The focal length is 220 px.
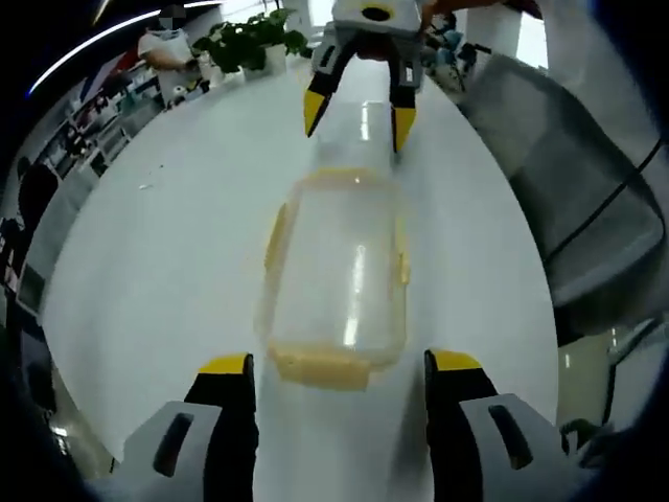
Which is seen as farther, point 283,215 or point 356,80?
point 356,80

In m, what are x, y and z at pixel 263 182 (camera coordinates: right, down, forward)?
(-0.091, -0.082, 0.244)

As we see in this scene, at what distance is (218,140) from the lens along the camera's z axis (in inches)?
12.73

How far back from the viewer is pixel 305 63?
24.68 inches

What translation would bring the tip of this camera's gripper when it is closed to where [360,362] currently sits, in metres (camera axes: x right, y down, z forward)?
(0.017, 0.028, 0.019)

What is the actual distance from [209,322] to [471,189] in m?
0.306

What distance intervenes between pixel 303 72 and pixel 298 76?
0.056 metres

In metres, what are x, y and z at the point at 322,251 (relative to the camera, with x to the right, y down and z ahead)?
(-0.015, 0.000, 0.191)

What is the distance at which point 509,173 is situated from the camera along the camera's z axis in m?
0.262

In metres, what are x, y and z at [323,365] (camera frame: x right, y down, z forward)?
(-0.012, 0.081, 0.143)

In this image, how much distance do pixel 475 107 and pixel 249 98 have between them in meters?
0.532

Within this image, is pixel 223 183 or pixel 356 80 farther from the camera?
pixel 356 80

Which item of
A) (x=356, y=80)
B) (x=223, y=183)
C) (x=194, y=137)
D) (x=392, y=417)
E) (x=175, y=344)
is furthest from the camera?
(x=356, y=80)

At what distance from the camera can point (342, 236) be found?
0.647ft

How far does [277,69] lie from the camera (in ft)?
1.811

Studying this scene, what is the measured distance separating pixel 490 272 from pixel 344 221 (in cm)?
14.7

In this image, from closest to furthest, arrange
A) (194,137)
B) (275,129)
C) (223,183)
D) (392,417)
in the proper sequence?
(392,417), (223,183), (275,129), (194,137)

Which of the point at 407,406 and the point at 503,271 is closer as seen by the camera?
the point at 407,406

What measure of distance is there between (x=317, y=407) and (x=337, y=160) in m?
0.254

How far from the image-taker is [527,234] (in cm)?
18.5

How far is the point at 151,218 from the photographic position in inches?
9.49

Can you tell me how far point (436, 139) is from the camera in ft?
0.899

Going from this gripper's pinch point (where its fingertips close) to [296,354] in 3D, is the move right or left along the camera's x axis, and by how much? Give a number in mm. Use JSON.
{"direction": "left", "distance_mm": 30}

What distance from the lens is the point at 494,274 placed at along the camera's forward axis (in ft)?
0.549

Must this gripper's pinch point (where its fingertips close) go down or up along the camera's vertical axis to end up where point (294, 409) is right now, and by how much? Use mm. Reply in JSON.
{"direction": "down", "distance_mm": 63}

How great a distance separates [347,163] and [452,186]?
0.126 m

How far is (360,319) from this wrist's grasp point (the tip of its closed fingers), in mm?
39
